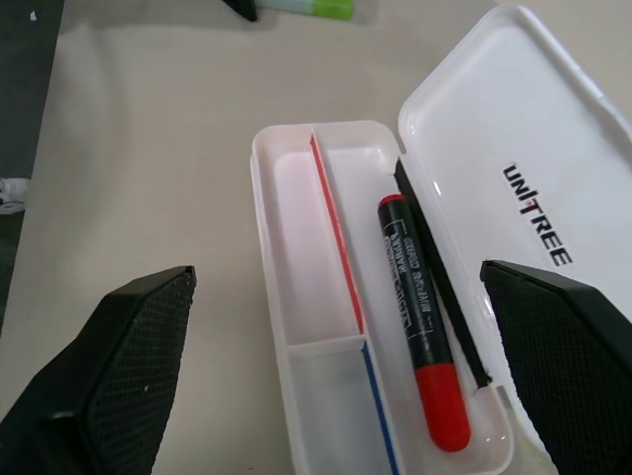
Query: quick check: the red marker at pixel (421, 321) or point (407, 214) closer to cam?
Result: red marker at pixel (421, 321)
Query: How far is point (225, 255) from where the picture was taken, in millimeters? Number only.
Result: 224
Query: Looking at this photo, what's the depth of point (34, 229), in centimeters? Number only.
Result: 22.3
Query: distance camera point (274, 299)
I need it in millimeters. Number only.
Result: 208
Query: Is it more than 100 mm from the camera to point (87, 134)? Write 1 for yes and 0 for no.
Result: 1
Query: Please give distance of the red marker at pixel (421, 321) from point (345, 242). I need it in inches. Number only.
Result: 2.5
